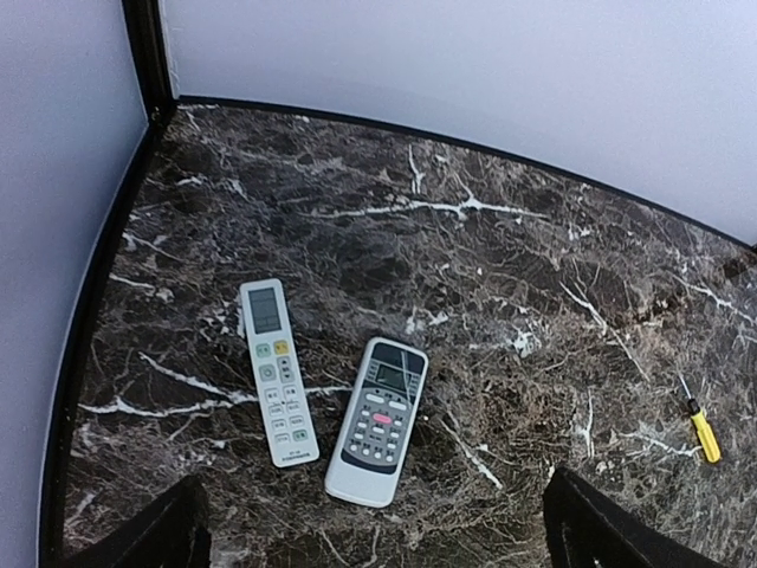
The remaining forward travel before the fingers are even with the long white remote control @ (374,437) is 6.4 inches.
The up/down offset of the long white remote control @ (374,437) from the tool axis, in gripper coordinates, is 5.5 inches down.
